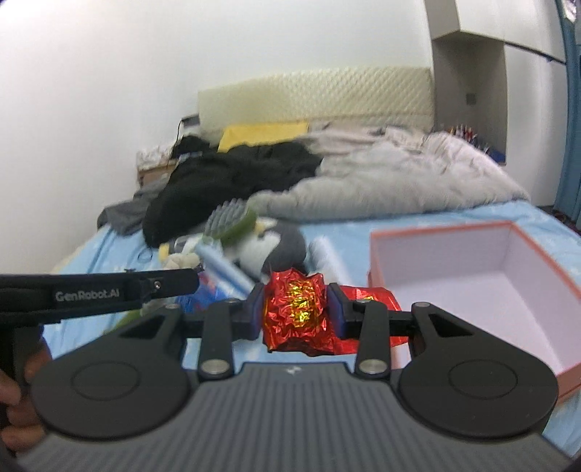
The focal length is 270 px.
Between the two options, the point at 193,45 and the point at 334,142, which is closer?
the point at 334,142

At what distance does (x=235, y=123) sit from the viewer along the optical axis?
1972mm

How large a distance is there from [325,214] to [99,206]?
158.1 cm

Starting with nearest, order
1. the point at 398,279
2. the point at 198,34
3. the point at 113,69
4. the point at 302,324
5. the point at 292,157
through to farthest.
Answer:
1. the point at 302,324
2. the point at 398,279
3. the point at 292,157
4. the point at 113,69
5. the point at 198,34

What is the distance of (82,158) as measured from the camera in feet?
4.197

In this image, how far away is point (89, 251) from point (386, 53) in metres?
2.188

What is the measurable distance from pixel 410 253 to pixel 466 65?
201.7 cm

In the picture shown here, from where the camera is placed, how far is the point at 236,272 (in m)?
0.456

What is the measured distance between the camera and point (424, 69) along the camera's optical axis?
63.85 inches

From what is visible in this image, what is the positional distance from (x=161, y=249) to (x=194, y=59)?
2003 millimetres

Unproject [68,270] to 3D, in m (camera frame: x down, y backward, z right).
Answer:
(0.155, -0.663, -0.772)

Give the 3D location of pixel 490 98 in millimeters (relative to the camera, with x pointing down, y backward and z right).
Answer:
(-934, -1439, 1435)

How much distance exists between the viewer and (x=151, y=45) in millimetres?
1729

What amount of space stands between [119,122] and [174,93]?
2.007 ft

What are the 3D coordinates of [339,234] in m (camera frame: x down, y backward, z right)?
(0.023, -0.694, 0.114)

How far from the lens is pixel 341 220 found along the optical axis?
0.748 metres

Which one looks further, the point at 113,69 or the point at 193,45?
the point at 193,45

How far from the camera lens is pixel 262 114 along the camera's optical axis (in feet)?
6.291

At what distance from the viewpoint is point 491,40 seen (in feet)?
3.551

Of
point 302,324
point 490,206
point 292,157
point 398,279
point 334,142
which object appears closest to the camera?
point 302,324

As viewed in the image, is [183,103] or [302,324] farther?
[183,103]

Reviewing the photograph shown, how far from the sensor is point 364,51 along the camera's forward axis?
66.17 inches

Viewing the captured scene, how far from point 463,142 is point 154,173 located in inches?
80.53
